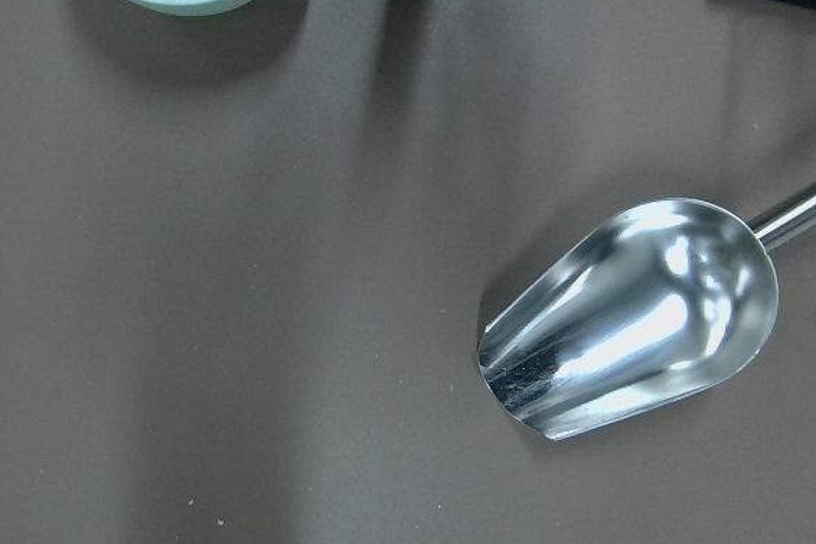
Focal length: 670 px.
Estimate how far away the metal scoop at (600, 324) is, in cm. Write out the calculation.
True size ~ 15.0 cm
Opposite edges: (481, 369), (771, 260)
Size in the image = sqrt((771 - 481)**2 + (369 - 260)**2) = 310 px
Depth = focal length * true size / size in the image = 670 * 15.0 / 310 = 32.4 cm
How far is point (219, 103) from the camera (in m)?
0.369
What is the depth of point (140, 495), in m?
0.358
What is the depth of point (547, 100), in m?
0.371
